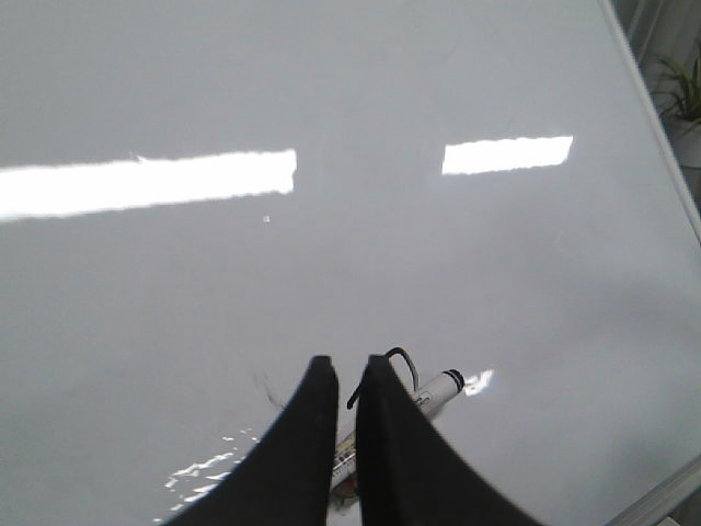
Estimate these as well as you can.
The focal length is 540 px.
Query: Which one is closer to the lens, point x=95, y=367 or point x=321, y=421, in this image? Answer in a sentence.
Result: Between point x=95, y=367 and point x=321, y=421, the one closer to the camera is point x=321, y=421.
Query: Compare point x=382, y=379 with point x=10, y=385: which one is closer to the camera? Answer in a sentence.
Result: In the comparison between point x=382, y=379 and point x=10, y=385, the closer to the camera is point x=382, y=379.
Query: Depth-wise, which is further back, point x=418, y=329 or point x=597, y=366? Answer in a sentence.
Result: Depth comparison of point x=418, y=329 and point x=597, y=366: the farther is point x=597, y=366.
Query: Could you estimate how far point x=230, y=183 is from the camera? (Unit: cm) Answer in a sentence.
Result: Point x=230, y=183 is at a depth of 31.2 cm.
